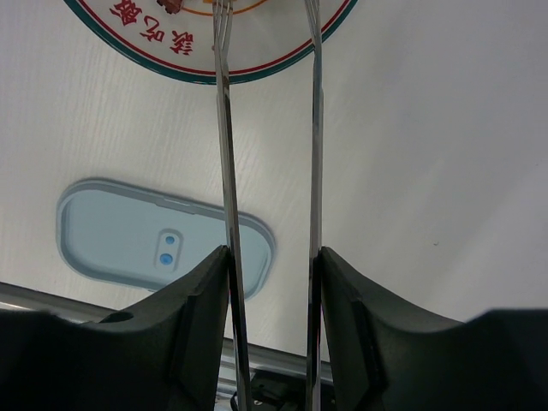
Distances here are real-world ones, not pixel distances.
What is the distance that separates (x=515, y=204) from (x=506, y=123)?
81mm

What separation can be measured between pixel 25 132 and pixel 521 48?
1.193 feet

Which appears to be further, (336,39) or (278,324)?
(278,324)

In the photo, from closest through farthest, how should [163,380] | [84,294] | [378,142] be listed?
[163,380] → [378,142] → [84,294]

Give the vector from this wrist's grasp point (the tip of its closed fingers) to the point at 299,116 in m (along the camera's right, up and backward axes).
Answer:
(0.018, 0.089, -0.101)

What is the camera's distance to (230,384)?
38.9cm

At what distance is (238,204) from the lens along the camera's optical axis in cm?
28.4

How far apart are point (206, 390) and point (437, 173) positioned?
253 millimetres

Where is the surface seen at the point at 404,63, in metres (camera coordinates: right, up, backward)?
(0.090, 0.103, -0.236)

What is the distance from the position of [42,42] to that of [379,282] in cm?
33.7

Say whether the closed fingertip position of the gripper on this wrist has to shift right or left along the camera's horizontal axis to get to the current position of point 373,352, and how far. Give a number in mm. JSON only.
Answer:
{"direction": "right", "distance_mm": 21}

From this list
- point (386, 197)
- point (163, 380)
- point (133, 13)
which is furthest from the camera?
point (386, 197)

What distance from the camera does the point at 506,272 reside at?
1.108ft

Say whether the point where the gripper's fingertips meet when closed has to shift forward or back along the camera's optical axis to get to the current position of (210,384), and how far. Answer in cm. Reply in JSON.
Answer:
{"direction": "back", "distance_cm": 4.5}

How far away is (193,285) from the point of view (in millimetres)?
97

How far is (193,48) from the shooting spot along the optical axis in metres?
0.213

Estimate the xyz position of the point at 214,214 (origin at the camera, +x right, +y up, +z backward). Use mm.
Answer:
(-54, -5, -286)

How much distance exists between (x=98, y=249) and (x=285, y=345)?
0.219m

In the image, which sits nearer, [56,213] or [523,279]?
[56,213]

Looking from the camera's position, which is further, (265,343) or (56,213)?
(265,343)

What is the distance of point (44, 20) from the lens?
0.695 feet

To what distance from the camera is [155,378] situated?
0.060 metres

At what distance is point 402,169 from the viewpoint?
0.276 meters

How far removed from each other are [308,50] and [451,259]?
24.2 centimetres

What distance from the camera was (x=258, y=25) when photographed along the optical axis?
211 mm

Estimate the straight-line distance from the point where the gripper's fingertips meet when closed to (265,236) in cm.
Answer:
15.1

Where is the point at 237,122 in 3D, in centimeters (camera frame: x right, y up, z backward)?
(-3.0, 6.4, -25.0)
